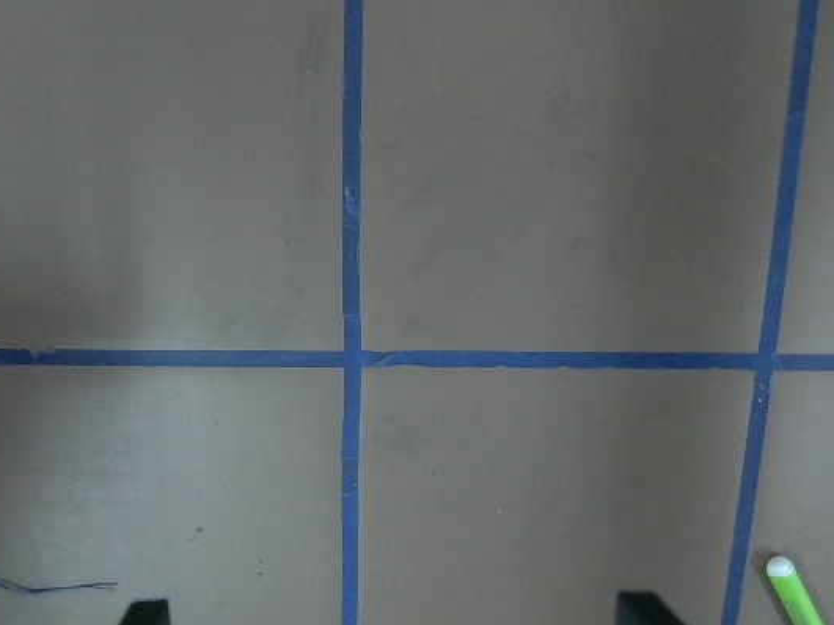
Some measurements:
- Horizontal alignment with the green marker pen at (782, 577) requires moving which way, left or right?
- It's right for the green marker pen at (782, 577).
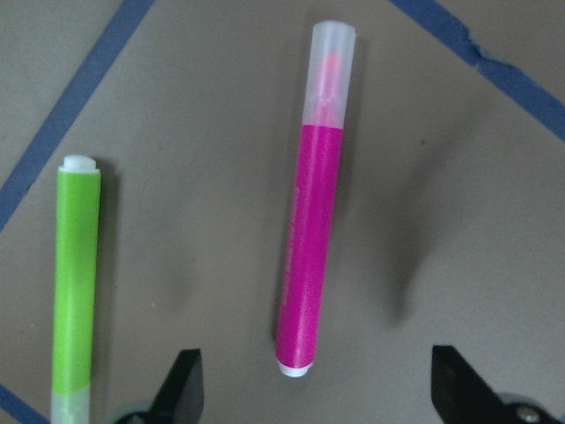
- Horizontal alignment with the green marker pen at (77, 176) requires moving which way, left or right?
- It's left for the green marker pen at (77, 176).
